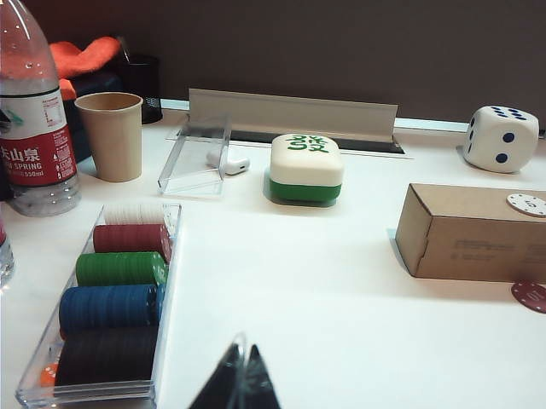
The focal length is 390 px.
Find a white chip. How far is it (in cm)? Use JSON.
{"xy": [525, 204], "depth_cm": 35.4}
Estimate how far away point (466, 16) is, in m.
0.641
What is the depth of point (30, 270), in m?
0.334
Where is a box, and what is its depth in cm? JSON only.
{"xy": [478, 235], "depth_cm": 34.0}
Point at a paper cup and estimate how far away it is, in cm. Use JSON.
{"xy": [112, 134], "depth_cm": 44.4}
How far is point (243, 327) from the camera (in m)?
0.295
